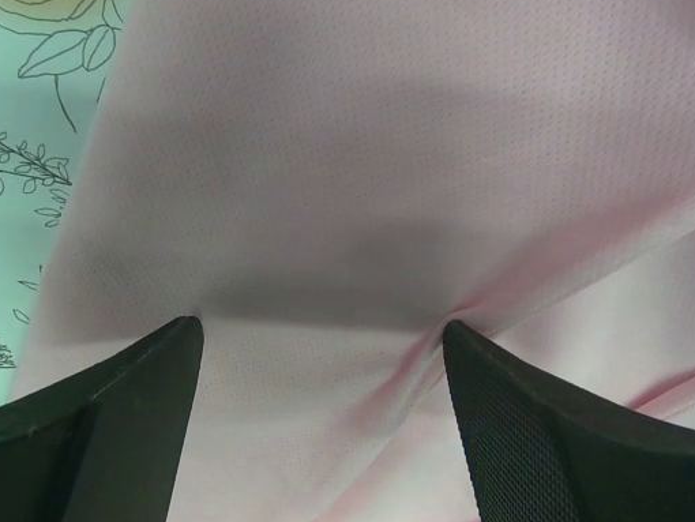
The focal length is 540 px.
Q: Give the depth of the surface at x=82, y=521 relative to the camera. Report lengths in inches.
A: About 3.0 in.
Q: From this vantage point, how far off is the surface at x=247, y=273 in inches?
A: About 5.7 in.
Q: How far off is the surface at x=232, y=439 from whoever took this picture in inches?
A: About 7.3 in.
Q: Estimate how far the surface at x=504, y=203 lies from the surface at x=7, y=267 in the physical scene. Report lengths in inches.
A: About 5.3 in.
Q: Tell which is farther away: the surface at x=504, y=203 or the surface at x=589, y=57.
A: The surface at x=504, y=203.
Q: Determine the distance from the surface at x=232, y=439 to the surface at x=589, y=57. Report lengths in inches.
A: About 6.2 in.
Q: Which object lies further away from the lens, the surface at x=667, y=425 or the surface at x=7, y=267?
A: The surface at x=7, y=267.
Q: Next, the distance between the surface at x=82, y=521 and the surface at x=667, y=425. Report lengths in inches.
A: About 3.5 in.
